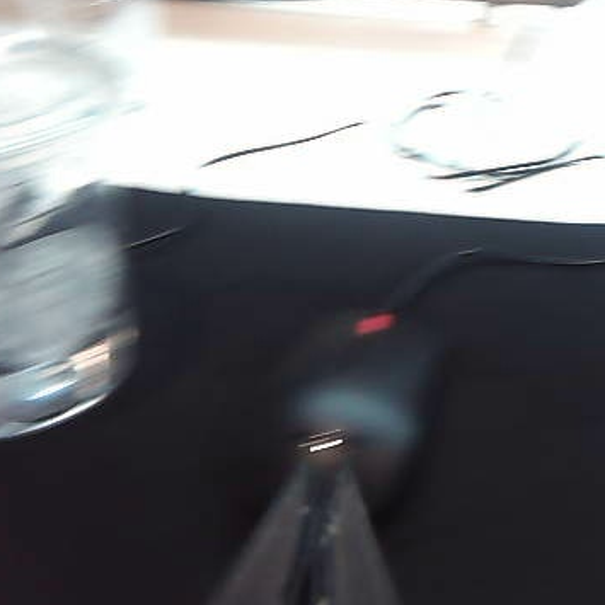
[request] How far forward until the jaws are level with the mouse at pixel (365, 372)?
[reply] 0.143 meters
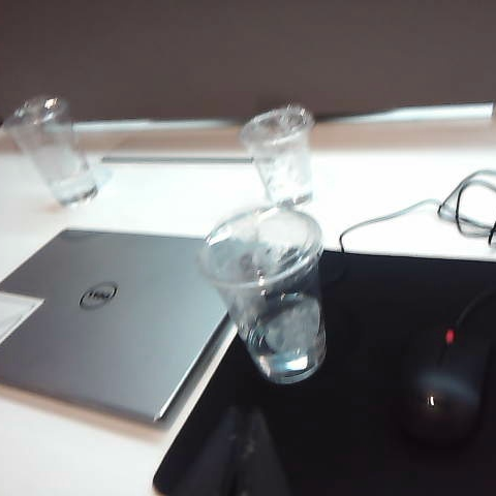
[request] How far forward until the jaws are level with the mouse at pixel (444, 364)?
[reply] 0.188 meters
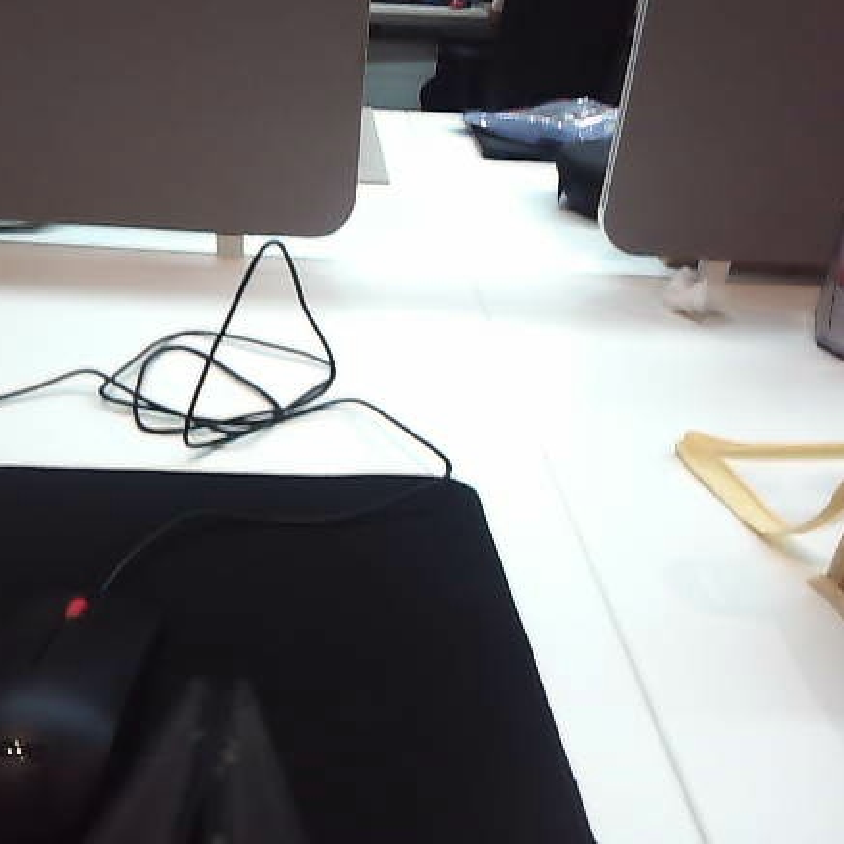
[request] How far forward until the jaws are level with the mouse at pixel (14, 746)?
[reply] 0.095 meters
